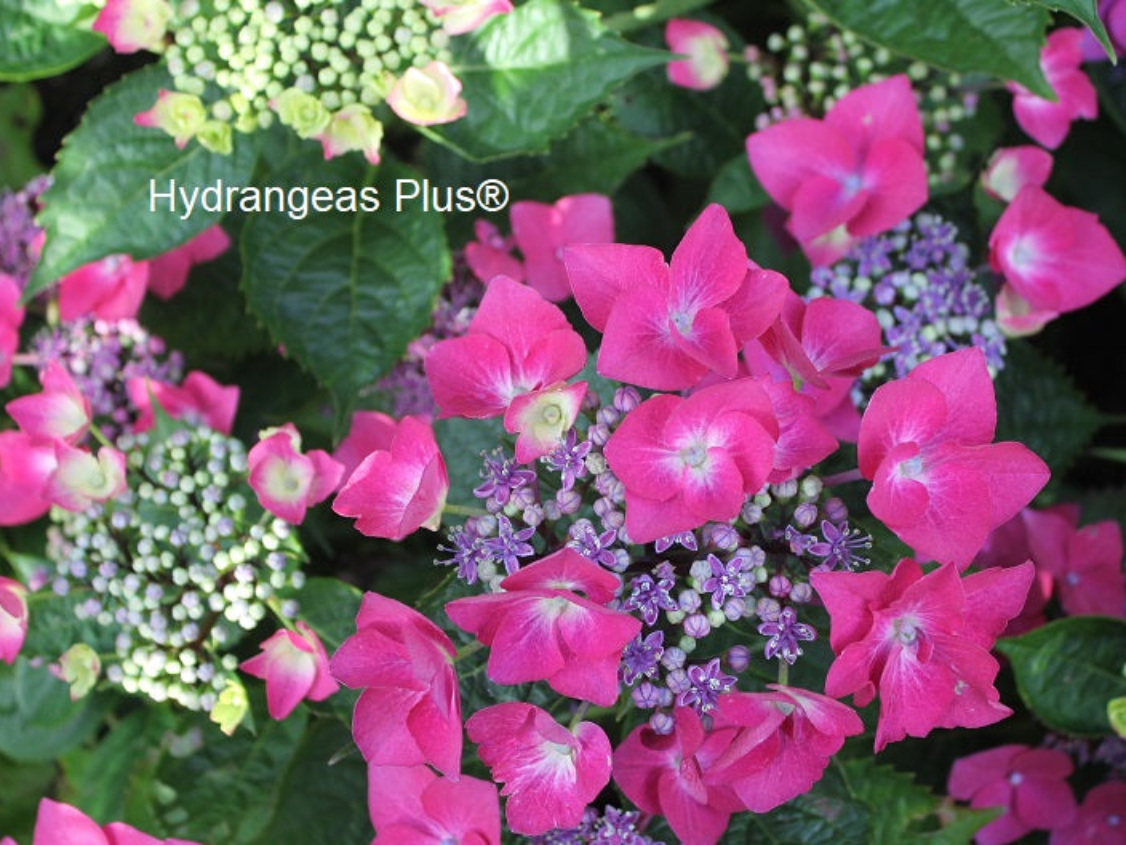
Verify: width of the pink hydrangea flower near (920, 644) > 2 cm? Yes.
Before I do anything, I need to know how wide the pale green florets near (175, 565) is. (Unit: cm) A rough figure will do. 6
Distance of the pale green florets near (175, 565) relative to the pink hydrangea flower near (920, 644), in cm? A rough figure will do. 20
